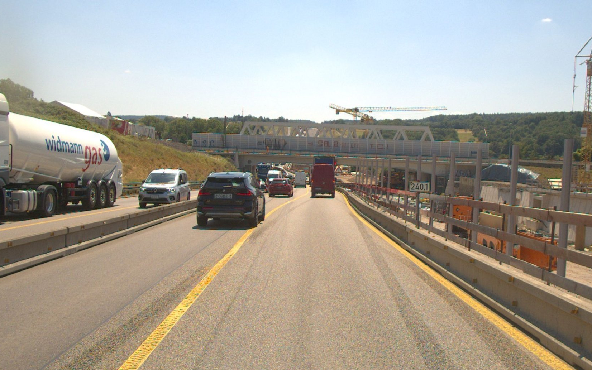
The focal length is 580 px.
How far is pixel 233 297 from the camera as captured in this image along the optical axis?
739cm

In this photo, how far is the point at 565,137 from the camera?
19.7 m

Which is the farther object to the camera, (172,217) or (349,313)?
(172,217)

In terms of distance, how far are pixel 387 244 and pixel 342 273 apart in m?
4.40

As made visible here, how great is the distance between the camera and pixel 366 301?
720 centimetres

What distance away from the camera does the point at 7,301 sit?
7.03 meters

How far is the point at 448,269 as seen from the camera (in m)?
9.28

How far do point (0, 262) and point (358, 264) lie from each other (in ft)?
18.8

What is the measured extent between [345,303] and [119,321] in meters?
2.60

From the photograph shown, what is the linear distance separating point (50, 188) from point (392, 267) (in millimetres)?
14776

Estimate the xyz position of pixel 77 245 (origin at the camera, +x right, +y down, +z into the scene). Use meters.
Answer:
(-4.29, 1.13, 11.47)

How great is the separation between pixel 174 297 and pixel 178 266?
250cm

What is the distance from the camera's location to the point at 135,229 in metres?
15.4

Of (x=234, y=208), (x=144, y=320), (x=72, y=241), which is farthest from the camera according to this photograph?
(x=234, y=208)

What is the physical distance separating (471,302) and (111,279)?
16.7 feet

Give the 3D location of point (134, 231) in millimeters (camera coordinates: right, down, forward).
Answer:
(-4241, 1166, 15338)

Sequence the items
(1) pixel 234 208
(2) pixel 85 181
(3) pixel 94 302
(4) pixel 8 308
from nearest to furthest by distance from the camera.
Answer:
(4) pixel 8 308 → (3) pixel 94 302 → (1) pixel 234 208 → (2) pixel 85 181

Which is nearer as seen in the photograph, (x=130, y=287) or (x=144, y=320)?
(x=144, y=320)

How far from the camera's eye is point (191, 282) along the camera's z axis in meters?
8.36

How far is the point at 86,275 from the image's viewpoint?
877 centimetres

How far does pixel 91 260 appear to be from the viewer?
10320 millimetres

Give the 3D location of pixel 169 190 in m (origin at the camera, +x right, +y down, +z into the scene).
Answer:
(-5.97, 0.25, 27.56)

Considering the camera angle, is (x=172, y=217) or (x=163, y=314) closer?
(x=163, y=314)
